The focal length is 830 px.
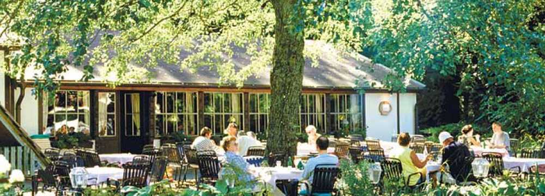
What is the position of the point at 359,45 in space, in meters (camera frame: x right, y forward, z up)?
(2.17, 20.86, 1.32)

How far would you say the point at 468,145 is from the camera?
670 inches

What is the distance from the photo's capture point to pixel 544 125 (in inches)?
300

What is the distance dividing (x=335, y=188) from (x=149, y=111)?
14.3m

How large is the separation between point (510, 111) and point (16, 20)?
8687mm

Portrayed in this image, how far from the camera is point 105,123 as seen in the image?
73.8 feet

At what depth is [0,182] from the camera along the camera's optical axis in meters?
13.1

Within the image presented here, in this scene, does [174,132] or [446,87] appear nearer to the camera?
[174,132]

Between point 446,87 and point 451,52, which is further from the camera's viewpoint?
point 446,87

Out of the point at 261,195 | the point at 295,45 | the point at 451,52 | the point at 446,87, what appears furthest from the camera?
the point at 446,87

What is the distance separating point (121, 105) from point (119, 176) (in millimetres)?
11111

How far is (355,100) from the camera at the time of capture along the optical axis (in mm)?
27516

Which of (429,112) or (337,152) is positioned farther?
(429,112)

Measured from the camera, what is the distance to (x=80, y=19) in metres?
11.0

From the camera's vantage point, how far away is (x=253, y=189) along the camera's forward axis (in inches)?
270

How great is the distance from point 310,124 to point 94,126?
296 inches

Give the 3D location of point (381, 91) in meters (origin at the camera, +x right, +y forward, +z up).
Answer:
(3.55, 27.06, 0.22)

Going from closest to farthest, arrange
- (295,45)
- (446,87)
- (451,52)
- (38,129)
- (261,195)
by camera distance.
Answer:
(261,195) → (451,52) → (295,45) → (38,129) → (446,87)

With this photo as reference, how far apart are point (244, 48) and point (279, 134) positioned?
13.5m

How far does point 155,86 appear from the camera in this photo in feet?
73.5

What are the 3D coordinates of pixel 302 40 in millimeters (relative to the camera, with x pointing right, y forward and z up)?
(507, 14227, 990)

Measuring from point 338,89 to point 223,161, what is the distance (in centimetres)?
1488

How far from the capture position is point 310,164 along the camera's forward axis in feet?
36.1
